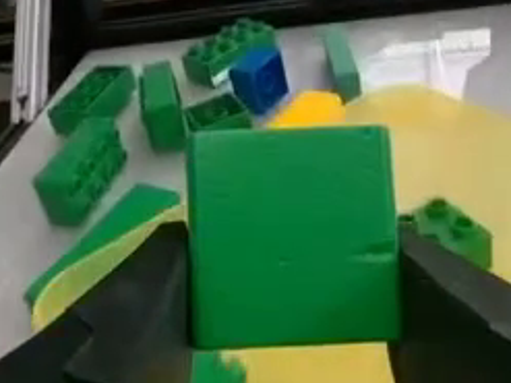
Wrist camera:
### Could you tell me the width of the green block at (292, 212)?
about 2.8 cm

